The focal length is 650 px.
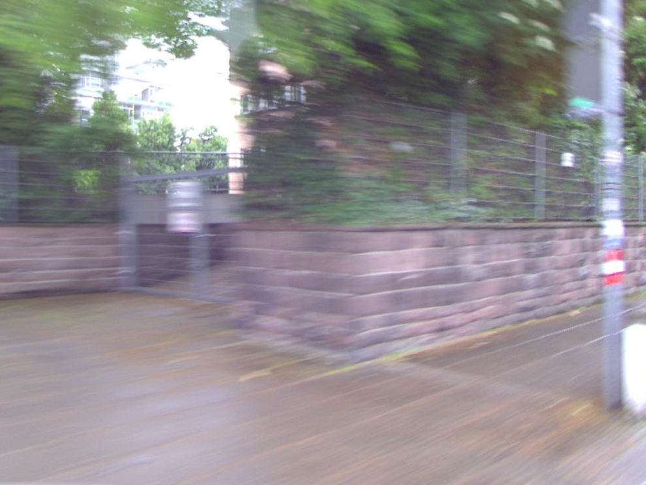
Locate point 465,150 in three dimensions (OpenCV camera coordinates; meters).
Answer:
(1.73, -1.11, 8.51)

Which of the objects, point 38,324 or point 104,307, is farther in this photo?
point 104,307

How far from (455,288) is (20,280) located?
697 centimetres

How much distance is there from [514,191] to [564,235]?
1.67 meters

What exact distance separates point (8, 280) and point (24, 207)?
149cm

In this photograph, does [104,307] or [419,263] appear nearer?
[419,263]

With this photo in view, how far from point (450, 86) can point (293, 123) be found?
230 centimetres

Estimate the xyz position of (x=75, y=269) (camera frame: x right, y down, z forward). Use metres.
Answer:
(-4.36, 0.48, 11.07)

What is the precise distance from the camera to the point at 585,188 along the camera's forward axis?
38.3ft

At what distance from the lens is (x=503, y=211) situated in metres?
9.17

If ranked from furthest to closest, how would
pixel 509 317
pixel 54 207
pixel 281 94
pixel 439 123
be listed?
pixel 54 207 > pixel 509 317 > pixel 439 123 > pixel 281 94

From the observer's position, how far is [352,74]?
7025mm

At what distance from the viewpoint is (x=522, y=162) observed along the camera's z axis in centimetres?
975

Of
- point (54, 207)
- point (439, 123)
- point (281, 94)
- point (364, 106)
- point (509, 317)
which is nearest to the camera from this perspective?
point (364, 106)

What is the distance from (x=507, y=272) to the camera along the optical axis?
30.0ft

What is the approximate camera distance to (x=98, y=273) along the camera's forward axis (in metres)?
11.4

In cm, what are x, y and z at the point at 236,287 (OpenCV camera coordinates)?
(-105, 52, 787)

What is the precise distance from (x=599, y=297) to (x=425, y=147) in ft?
18.7

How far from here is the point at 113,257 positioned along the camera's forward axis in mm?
11663

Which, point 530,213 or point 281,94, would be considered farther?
point 530,213

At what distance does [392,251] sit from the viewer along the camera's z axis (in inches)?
282

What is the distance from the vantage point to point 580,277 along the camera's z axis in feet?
36.6

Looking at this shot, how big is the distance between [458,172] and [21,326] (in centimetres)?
585
